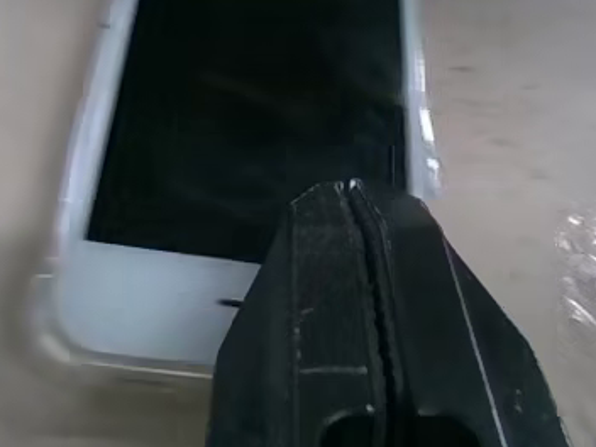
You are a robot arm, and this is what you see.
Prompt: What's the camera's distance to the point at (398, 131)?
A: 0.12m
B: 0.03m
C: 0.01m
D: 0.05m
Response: A

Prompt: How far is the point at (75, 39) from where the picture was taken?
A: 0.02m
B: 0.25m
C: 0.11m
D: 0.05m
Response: C

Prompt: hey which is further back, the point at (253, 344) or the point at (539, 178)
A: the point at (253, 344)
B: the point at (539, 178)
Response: B

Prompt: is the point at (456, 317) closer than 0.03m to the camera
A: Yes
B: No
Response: B

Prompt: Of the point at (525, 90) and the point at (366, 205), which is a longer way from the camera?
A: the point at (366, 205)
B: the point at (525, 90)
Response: B

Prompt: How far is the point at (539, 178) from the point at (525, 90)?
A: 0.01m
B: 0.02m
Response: B

